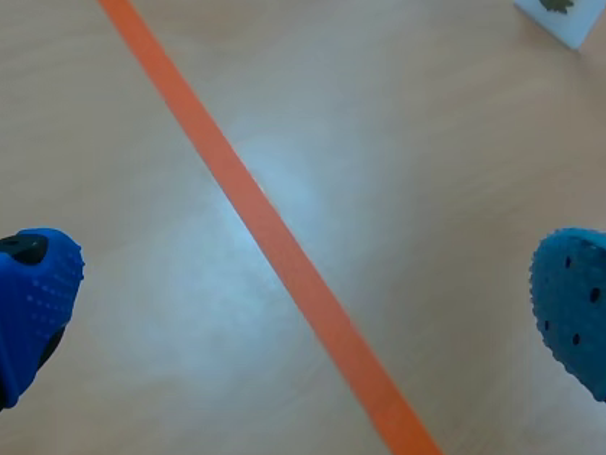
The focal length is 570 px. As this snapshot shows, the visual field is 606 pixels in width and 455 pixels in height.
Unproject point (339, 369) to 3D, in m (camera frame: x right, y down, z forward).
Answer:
(0.016, 0.066, 0.268)

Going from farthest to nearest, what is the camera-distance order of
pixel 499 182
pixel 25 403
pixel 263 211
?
pixel 499 182
pixel 263 211
pixel 25 403

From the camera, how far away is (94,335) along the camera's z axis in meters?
0.26

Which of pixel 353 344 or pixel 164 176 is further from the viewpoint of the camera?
pixel 164 176

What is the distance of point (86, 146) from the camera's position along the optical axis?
312mm

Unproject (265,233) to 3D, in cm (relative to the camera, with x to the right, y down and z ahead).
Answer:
(-2.0, 0.3, 29.9)

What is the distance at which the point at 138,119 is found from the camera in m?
0.33

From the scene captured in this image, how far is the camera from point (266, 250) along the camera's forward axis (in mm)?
294

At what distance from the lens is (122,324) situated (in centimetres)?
26.3

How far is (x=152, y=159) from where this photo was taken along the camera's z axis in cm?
31.4

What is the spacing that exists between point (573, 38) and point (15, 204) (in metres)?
0.38

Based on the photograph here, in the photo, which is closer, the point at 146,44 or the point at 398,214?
the point at 398,214

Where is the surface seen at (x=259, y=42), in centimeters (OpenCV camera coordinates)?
(-2.9, -12.2, 37.2)

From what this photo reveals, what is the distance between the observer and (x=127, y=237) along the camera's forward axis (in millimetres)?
287

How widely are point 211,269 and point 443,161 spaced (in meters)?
0.15

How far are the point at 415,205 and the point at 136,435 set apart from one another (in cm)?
18.7

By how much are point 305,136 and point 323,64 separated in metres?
0.06

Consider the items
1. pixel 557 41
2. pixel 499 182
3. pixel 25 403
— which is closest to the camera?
pixel 25 403

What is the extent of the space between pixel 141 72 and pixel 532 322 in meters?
0.26

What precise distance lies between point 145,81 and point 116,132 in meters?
0.04

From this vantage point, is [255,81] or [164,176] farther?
[255,81]

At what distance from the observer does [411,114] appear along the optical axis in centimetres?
35.6

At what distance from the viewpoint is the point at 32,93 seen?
326 mm
